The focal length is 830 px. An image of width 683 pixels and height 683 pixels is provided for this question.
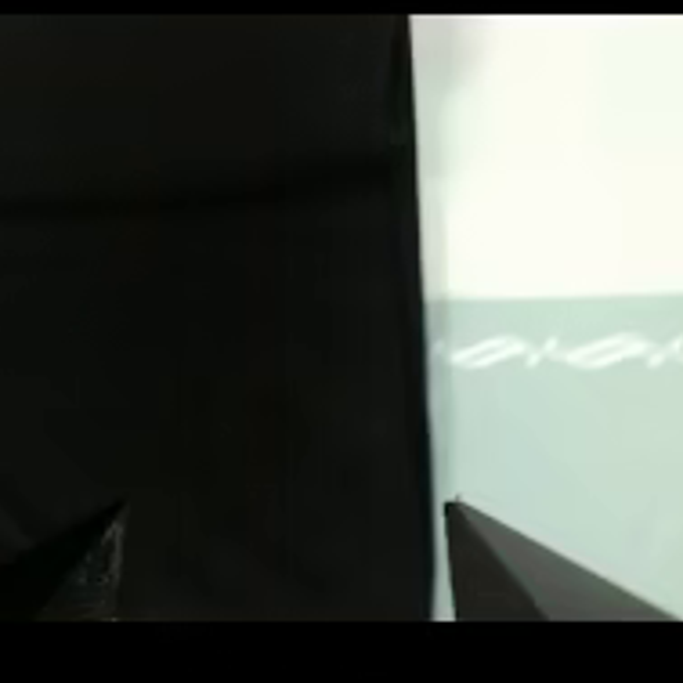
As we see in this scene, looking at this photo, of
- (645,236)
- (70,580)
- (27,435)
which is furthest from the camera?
(27,435)

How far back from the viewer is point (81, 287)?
13.27 inches

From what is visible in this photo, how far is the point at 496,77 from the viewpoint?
260mm

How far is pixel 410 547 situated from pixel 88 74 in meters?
0.216

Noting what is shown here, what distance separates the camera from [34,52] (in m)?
0.311

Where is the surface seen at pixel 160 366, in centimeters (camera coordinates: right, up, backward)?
(-7.4, -1.0, -33.4)

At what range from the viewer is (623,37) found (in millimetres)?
246

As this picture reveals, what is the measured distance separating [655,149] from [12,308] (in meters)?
0.260

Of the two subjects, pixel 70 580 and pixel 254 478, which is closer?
pixel 70 580

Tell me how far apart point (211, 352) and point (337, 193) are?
83 mm

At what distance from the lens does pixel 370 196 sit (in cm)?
28.2

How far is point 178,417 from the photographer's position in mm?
339

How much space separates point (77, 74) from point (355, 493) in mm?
191

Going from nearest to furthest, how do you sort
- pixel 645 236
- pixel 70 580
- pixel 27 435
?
pixel 70 580, pixel 645 236, pixel 27 435

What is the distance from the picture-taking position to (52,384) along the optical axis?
35.9 centimetres

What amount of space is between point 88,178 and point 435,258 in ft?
0.461

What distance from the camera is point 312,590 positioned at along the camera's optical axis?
1.118 feet

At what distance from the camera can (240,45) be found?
281 millimetres

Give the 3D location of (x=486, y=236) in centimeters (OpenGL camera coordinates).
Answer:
(4.7, 3.4, -27.4)

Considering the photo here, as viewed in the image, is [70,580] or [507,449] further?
[507,449]

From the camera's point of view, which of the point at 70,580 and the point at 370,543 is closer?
the point at 70,580

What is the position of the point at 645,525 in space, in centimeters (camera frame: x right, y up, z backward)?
(10.1, -6.2, -28.5)
